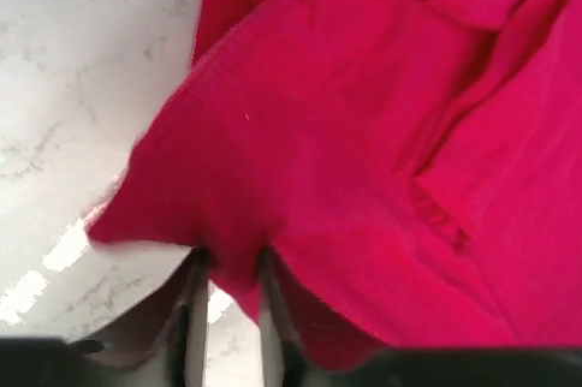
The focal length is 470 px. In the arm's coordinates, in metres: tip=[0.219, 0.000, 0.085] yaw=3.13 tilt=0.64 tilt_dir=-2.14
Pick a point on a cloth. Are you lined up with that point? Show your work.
Cloth: at (389, 115)
Going straight down, the gripper lands at: (203, 225)
Error right in the picture: about 0.110 m
Error up in the picture: about 0.027 m
Picture right, in the arm's axes = (cos(yaw), sin(yaw)) = (cos(3.13), sin(3.13)) = (-1.000, 0.012)
Picture up, in the arm's axes = (-sin(yaw), cos(yaw)) = (-0.012, -1.000)
Move = error right * picture right + error up * picture up = 0.110 * (-1.000, 0.012) + 0.027 * (-0.012, -1.000) = (-0.110, -0.026) m
Target = tip + move = (0.219, 0.000) + (-0.110, -0.026) = (0.109, -0.026) m
Length of the move = sqrt((-0.110)^2 + (-0.026)^2) = 0.113 m
Lined up (within 0.02 m)? 0.113 >= 0.02, so no
